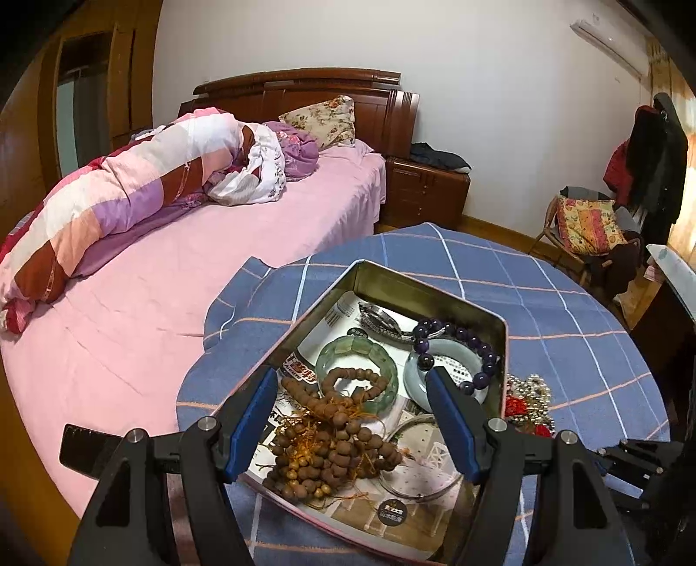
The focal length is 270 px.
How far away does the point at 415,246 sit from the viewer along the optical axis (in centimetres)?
34.8

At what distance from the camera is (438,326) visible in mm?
226

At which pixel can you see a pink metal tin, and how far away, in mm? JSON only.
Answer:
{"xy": [504, 348], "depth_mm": 185}

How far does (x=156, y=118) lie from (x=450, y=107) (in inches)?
113.48

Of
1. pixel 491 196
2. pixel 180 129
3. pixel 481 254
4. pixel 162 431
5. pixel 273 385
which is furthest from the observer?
pixel 491 196

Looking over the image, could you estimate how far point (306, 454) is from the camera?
0.409 ft

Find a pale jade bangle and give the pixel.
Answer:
(413, 374)

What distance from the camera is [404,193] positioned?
1.564 metres

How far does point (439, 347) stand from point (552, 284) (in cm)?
27.2

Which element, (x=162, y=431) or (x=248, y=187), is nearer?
(x=162, y=431)

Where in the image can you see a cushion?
[587,226]

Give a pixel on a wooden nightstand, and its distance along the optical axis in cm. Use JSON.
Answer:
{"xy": [427, 187], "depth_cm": 150.5}

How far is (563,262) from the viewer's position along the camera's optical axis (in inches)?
50.62

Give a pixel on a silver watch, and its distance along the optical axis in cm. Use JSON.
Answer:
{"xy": [381, 321], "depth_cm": 22.6}

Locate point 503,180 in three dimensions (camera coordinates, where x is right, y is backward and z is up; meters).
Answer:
(1.159, -1.650, 0.917)

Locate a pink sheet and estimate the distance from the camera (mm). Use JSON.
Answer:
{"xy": [173, 270], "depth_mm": 499}

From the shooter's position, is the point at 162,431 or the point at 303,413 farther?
the point at 162,431

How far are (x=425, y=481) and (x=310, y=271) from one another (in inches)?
9.01

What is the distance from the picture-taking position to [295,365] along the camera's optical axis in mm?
190

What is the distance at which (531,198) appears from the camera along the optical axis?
1.657 metres

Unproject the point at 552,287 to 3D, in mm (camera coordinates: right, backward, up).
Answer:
(310, -327, 20)

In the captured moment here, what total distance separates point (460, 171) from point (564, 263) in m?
0.894

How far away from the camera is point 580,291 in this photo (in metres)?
0.328
